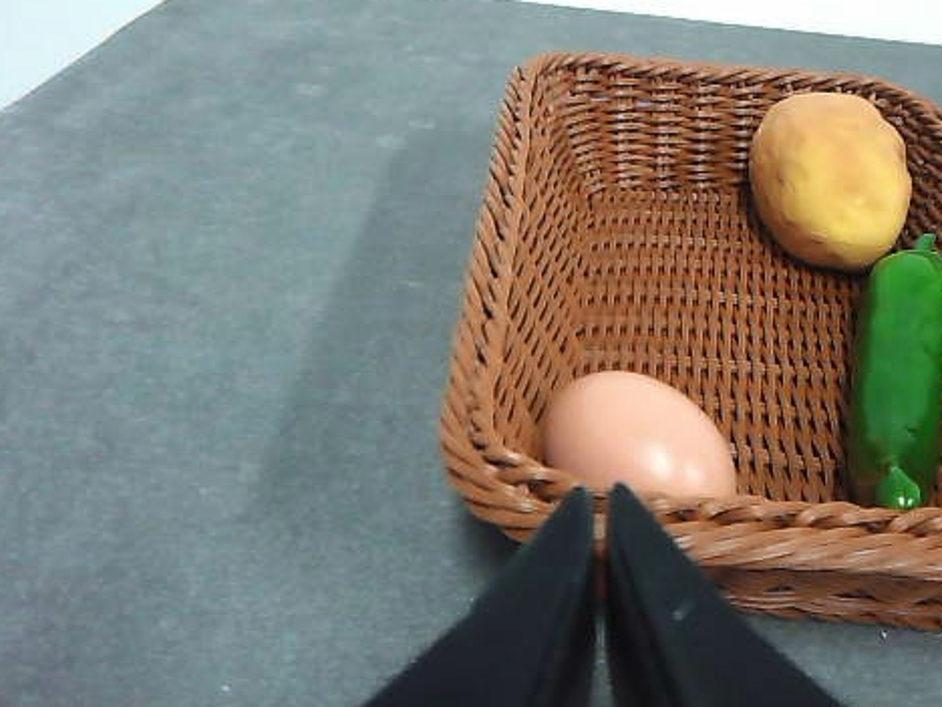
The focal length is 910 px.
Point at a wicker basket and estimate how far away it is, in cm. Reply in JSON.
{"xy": [622, 252], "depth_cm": 38.9}
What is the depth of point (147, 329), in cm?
32.6
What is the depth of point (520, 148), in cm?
34.0
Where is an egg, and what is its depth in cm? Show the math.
Pixel: (614, 428)
Endpoints: (542, 426), (723, 437)
Size in the image = √((723 - 542)² + (437 - 426)²) = 181 px
Actual size ≈ 4.9 cm
Distance = focal length · actual size / size in the image = 910 · 4.9 / 181 = 24.6 cm
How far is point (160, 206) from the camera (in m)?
0.395
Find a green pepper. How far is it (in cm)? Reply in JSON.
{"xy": [904, 317], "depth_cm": 31.1}
